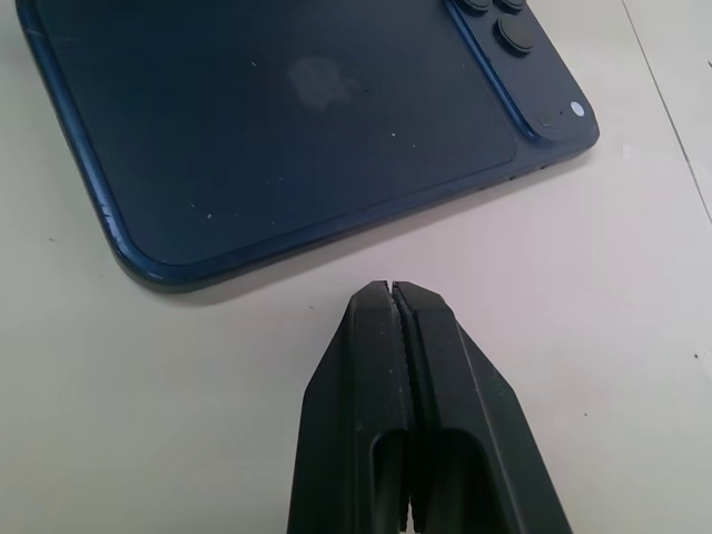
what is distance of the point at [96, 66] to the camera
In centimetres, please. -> 9.5 cm
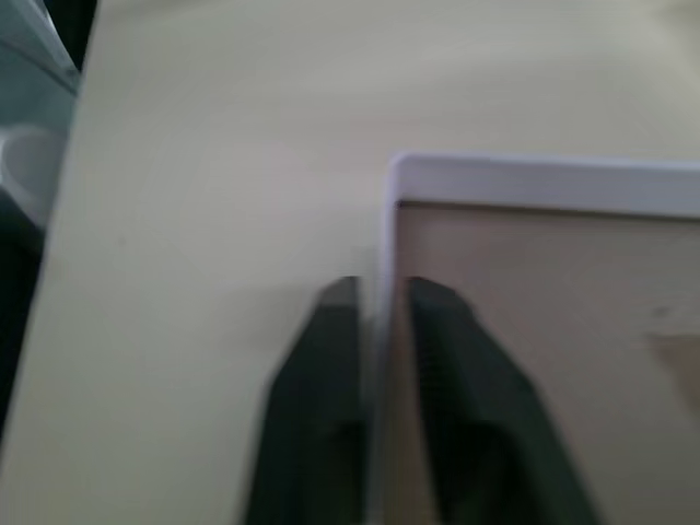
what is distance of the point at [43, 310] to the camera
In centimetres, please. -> 11.0 cm
